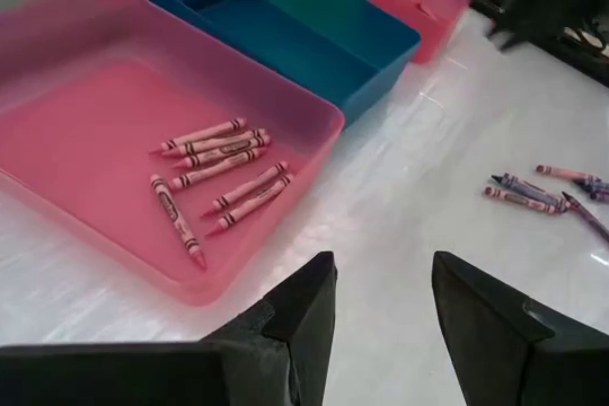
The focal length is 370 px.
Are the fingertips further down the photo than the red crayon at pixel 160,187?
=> Yes.
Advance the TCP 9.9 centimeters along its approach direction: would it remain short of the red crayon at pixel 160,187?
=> Yes.
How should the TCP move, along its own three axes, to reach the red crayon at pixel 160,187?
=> Left: 15.9 centimeters, down: 2.8 centimeters and forward: 17.4 centimeters.
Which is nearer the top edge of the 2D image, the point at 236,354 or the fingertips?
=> The fingertips.
